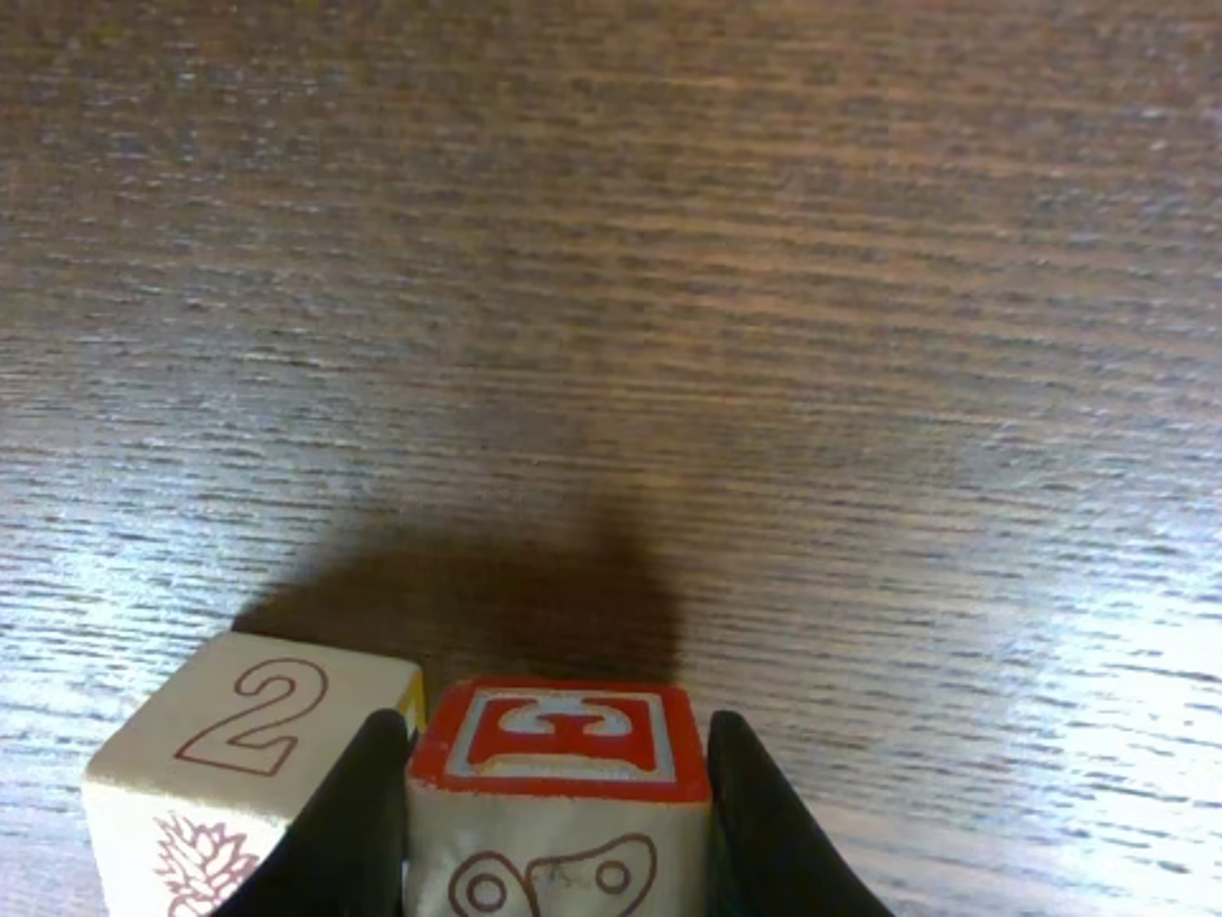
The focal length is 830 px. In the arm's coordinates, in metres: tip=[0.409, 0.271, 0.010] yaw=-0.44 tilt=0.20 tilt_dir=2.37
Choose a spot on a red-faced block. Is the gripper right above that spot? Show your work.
Red-faced block: at (558, 785)
Where the gripper would land: (553, 759)
Error right in the picture ≈ 0.004 m
Error up in the picture ≈ 0.011 m (as if seen from straight overhead; perspective puts the point's pixel below the landing spot)
Picture right, in the arm's axes = (cos(yaw), sin(yaw)) = (cos(-0.44), sin(-0.44)) = (0.905, -0.426)
Picture up, in the arm's axes = (-sin(yaw), cos(yaw)) = (0.426, 0.905)
Move = error right × picture right + error up × picture up = 0.004 × (0.905, -0.426) + 0.011 × (0.426, 0.905) = (0.008, 0.008) m
New position = tip + move = (0.409, 0.271) + (0.008, 0.008) = (0.417, 0.279) m
Length of the move = √(0.008² + 0.008²) = 0.011 m
Lined up (within 0.02 m)? 0.011 < 0.02, so yes
